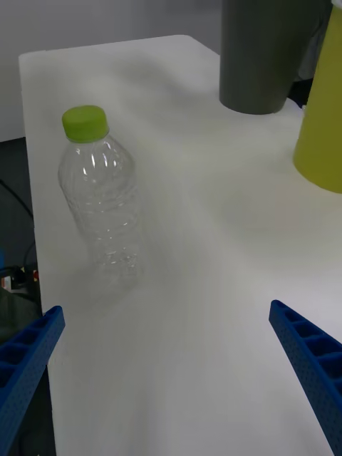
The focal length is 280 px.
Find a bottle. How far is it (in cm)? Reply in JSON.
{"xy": [103, 207], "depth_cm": 23.2}
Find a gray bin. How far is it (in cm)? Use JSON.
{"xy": [260, 58], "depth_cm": 53.2}
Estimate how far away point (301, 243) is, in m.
0.38
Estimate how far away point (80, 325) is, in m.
0.30
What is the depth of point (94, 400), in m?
0.25
